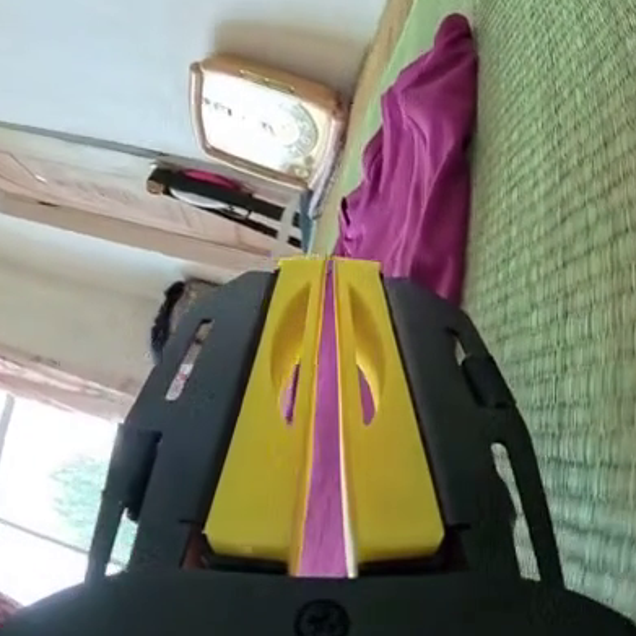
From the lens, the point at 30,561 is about 267.7 cm away.
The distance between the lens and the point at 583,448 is 10.2 cm.
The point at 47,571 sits 268.1 cm from the camera.
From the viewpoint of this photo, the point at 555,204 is 13.5 cm away.
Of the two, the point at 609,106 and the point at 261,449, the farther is the point at 609,106.
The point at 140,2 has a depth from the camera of 73.0 cm.
